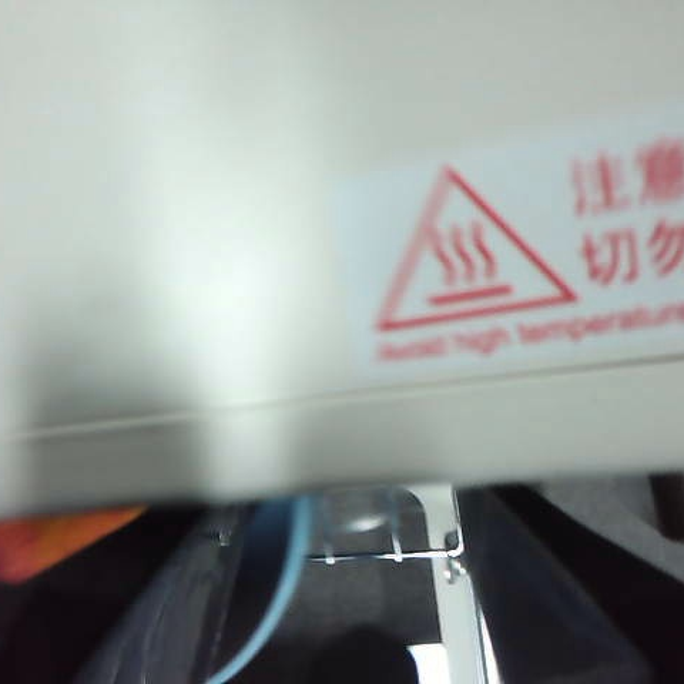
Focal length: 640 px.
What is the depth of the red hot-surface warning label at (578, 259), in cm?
7.0
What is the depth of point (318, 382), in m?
0.077
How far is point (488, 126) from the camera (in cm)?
6.9
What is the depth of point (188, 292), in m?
0.080
